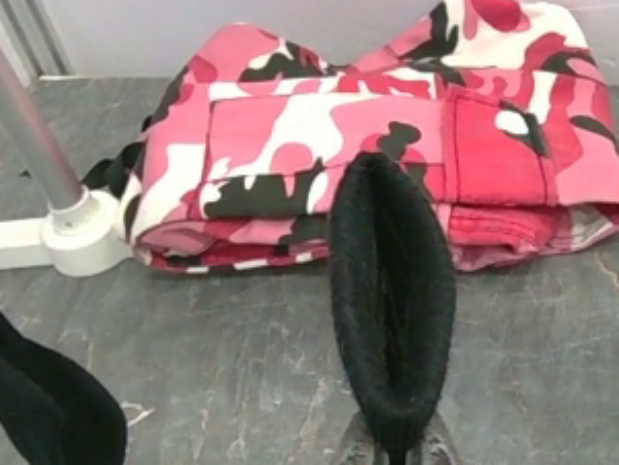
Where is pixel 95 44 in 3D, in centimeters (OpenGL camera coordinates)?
(-19.5, 17.2, -87.4)

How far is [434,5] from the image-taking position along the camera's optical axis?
709 mm

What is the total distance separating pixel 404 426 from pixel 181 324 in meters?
0.43

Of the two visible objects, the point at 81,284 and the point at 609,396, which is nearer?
the point at 609,396

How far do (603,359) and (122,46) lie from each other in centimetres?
57.8

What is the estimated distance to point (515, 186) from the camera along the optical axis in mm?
496

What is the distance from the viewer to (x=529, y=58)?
61.8cm

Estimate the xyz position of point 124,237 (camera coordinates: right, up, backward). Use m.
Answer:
(-0.113, -0.005, -0.574)

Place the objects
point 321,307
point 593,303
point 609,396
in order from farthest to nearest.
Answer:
point 321,307, point 593,303, point 609,396

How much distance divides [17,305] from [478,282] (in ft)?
0.99

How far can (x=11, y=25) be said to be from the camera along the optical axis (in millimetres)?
873

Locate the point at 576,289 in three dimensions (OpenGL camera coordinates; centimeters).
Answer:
(15.0, -3.2, -48.6)

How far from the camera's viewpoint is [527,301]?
0.49 meters

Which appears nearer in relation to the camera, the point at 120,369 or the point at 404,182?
the point at 404,182

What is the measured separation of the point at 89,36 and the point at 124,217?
1.146 ft

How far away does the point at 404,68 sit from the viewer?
647 millimetres

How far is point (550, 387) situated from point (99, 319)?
0.931ft

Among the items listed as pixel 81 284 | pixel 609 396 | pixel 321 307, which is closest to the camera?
pixel 609 396

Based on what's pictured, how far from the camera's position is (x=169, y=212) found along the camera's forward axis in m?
0.54

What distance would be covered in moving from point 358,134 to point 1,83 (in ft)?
0.68

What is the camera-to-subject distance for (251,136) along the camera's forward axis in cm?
56.7

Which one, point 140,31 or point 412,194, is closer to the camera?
point 412,194

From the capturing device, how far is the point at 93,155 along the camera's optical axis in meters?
0.73
